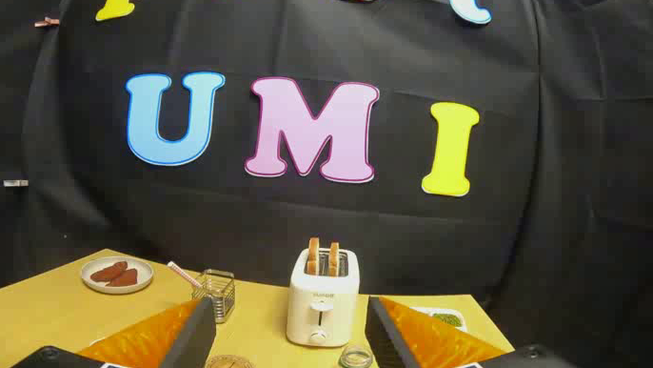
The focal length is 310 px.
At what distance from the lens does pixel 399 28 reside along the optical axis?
32.87 inches

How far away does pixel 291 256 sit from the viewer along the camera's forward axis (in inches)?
33.75

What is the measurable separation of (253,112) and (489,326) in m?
0.887

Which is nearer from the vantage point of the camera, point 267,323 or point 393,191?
point 267,323

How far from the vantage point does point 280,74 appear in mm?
833

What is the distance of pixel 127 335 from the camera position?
88mm

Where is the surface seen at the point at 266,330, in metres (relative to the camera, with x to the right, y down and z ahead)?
(-0.112, 0.334, 0.549)

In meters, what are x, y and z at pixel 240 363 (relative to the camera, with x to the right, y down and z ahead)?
(-0.133, 0.343, 0.422)

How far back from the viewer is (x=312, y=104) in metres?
0.839

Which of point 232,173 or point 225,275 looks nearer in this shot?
point 225,275

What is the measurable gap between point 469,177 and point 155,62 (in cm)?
105.6

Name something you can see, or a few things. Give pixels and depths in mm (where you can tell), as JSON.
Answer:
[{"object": "small clear glass cup", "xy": [356, 359]}, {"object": "wire basket", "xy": [218, 293]}, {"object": "white toaster", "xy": [322, 296], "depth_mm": 497}, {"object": "yellow table", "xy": [40, 321]}]

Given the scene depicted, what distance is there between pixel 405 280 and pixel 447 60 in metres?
0.773

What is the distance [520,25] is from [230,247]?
4.349 ft

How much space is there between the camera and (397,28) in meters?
0.835

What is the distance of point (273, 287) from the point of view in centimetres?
77.1

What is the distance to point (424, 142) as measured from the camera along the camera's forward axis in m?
0.854

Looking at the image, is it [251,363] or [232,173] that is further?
[232,173]
